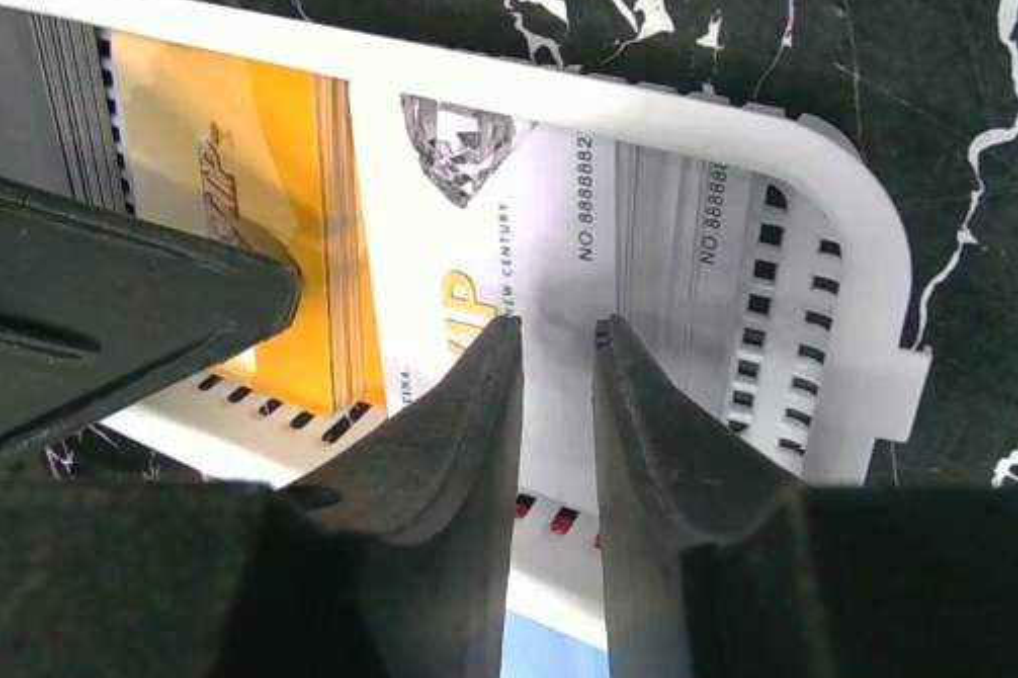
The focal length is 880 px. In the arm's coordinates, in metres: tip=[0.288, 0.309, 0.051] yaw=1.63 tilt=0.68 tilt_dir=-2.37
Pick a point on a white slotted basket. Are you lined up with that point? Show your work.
White slotted basket: at (824, 393)
Going straight down, the gripper lands at: (582, 306)
Error right in the image ≈ 0.045 m
Error up in the image ≈ 0.003 m
Image right, in the arm's axes = (cos(yaw), sin(yaw)) = (cos(1.63), sin(1.63)) = (-0.059, 0.998)
Image up, in the arm's axes = (-sin(yaw), cos(yaw)) = (-0.998, -0.059)
Move = error right · image right + error up · image up = 0.045 · (-0.059, 0.998) + 0.003 · (-0.998, -0.059) = (-0.006, 0.045) m
New position = tip + move = (0.288, 0.309) + (-0.006, 0.045) = (0.282, 0.354) m
Length of the move = √((-0.006)² + 0.045²) = 0.045 m
Lined up (within 0.02 m)? 0.045 ≥ 0.02, so no
